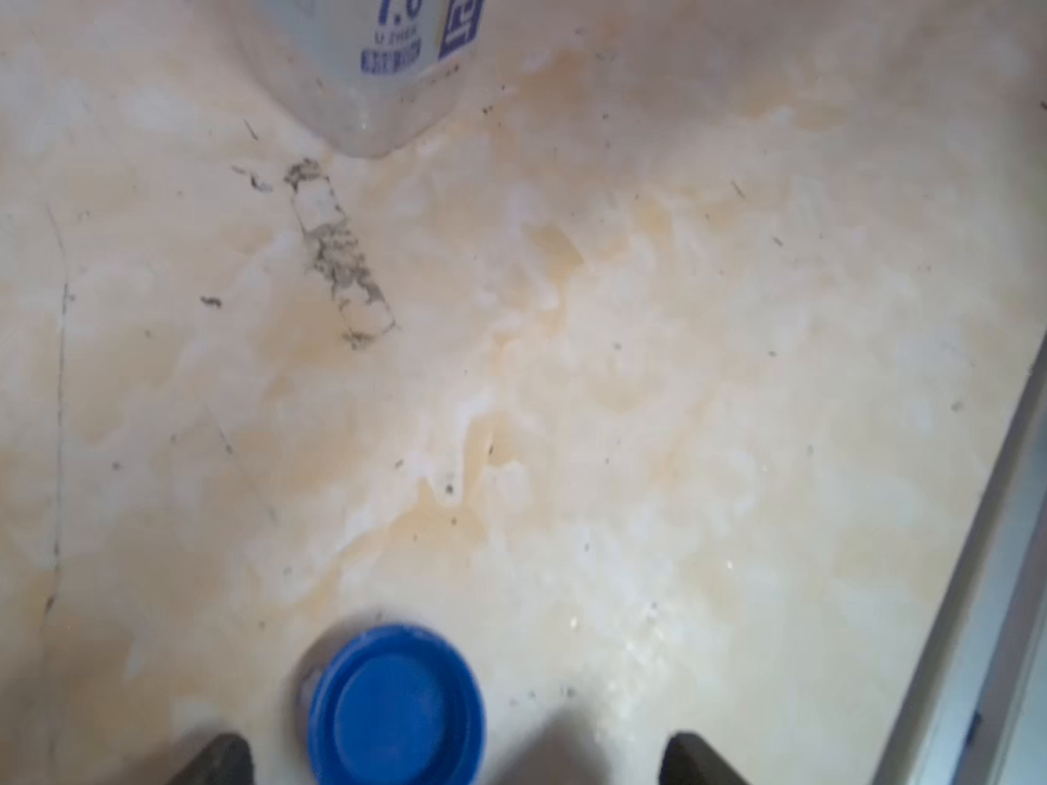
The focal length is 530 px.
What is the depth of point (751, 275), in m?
0.16
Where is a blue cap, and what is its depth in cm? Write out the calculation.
Location: (395, 707)
Endpoints: (307, 731), (484, 731)
Span in pixels = 484 - 307 = 177 px
Real span ≈ 3.3 cm
Depth = focal length · real span / span in pixels = 530 · 3.3 / 177 = 9.9 cm
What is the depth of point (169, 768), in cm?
9.5
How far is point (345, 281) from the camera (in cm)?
13.5
